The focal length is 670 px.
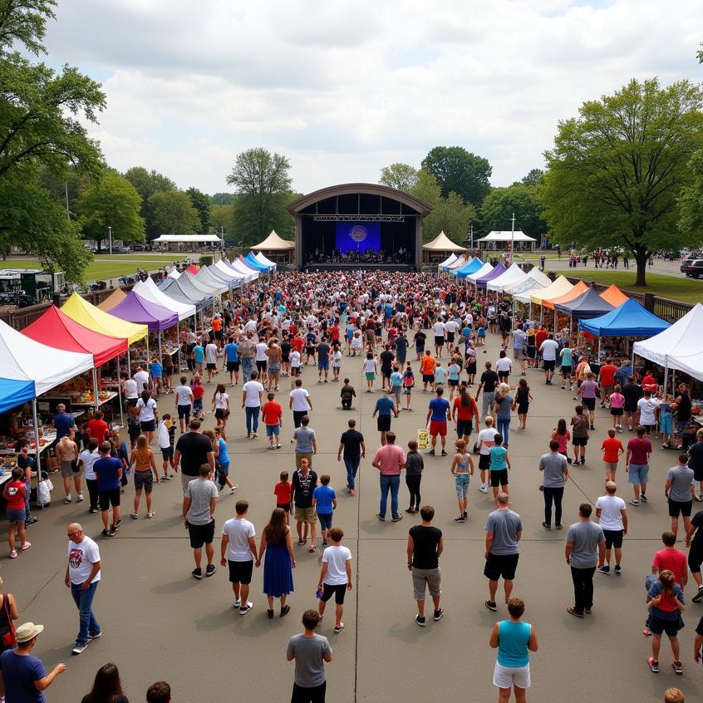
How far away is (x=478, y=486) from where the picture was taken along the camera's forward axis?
36.9 feet

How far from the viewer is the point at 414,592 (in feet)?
23.4

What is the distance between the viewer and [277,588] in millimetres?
6897

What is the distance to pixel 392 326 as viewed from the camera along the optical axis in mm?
23009

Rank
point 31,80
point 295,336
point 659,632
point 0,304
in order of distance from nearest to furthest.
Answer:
point 659,632
point 295,336
point 31,80
point 0,304

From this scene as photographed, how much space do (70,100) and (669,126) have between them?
32129mm

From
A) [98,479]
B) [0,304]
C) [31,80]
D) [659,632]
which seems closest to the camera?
[659,632]

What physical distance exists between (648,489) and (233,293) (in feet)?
100

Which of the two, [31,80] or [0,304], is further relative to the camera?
[0,304]

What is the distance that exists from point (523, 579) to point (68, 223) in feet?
83.5

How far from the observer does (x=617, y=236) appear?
40095mm

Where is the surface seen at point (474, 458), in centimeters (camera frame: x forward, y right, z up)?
(1260, 230, -200)

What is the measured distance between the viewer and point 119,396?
50.2 feet

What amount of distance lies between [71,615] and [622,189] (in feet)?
134

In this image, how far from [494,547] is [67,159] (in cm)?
2776

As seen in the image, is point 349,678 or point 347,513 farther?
point 347,513

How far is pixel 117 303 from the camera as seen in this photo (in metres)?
18.8

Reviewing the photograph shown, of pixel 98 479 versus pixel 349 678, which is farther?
pixel 98 479

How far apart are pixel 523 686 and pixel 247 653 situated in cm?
264

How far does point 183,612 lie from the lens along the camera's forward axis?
7.24m

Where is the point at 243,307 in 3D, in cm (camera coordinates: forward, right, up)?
(3078, -492, 204)

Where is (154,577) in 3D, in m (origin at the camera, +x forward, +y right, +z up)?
(8.02, -2.33, -2.68)

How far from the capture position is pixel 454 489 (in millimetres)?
10953
